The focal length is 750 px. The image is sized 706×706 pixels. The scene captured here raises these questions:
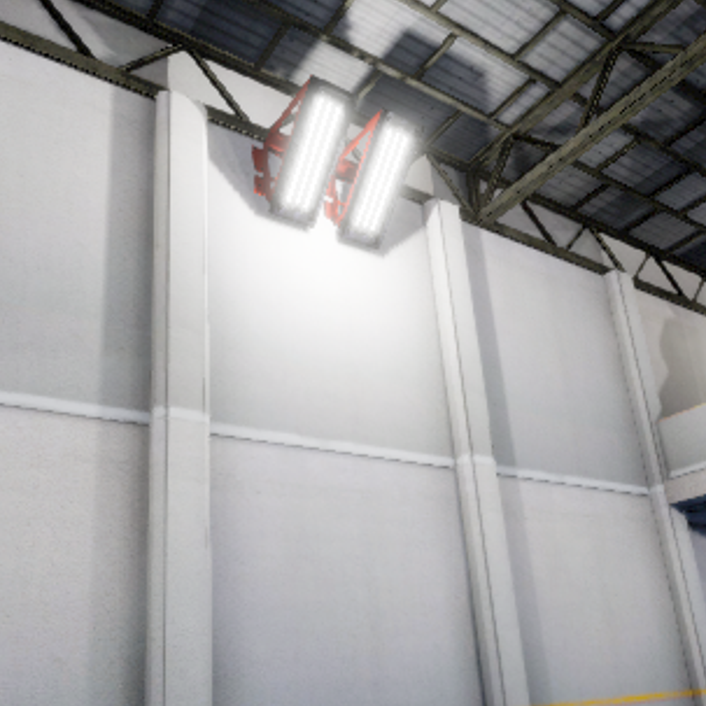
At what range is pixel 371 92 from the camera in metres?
10.8

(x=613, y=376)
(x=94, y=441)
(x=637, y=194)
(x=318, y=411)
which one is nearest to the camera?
(x=94, y=441)

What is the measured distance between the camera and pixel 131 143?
8571mm

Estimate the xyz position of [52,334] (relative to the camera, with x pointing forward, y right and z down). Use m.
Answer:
(7.11, -2.82, -0.14)

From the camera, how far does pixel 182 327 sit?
302 inches

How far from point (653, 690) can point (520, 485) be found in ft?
11.3

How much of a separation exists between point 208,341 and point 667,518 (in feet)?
25.3

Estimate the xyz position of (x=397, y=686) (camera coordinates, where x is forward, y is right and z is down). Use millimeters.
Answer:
(7606, 473, 3579)

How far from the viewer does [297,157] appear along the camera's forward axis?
9.08m

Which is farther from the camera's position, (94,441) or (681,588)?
(681,588)

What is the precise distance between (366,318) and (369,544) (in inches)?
115

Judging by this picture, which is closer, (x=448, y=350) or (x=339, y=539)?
(x=339, y=539)

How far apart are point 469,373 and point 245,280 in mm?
3218

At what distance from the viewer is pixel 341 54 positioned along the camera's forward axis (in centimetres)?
1015

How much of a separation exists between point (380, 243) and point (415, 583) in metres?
4.40

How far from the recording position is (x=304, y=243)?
946 cm

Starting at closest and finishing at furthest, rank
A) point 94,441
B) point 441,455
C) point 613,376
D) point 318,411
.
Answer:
1. point 94,441
2. point 318,411
3. point 441,455
4. point 613,376

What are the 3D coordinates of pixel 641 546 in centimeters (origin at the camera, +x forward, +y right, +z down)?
(1095, 437, 296)

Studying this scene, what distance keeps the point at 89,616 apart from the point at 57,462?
139 cm

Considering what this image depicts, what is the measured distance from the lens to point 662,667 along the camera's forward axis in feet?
33.3

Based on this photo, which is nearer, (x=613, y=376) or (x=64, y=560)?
(x=64, y=560)

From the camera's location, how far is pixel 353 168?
1028 centimetres

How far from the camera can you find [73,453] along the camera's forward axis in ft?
22.1
